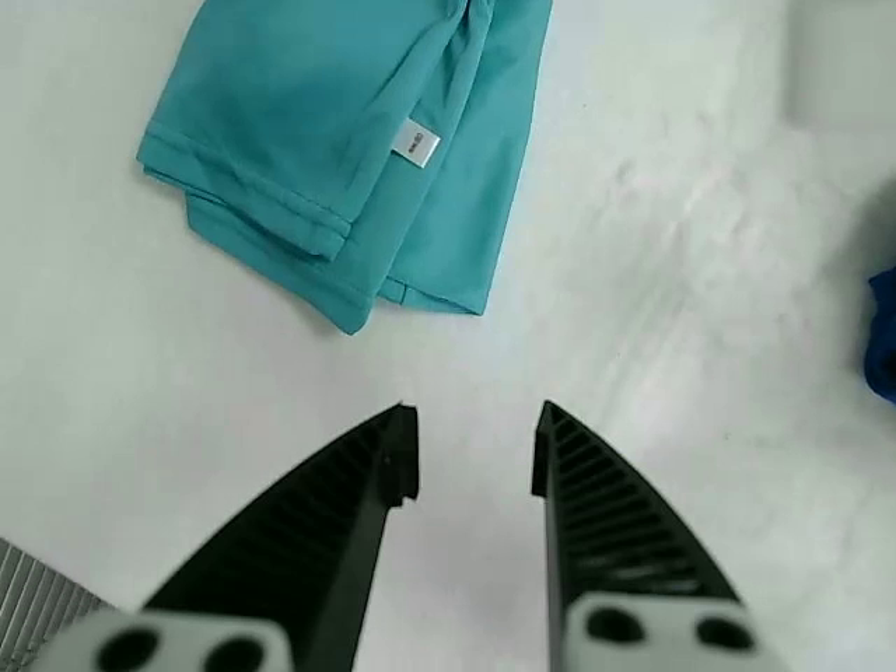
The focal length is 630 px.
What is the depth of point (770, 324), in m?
0.244
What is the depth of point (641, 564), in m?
0.087
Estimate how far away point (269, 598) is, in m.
0.083
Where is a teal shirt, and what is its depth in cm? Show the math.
Pixel: (352, 140)
Edge pixels: (143, 167), (521, 167)
Apparent size = 521 − 143 = 378 px
Real size ≈ 16.1 cm
Distance from the camera = focal length × real size ÷ apparent size = 630 × 16.1 ÷ 378 = 26.8 cm
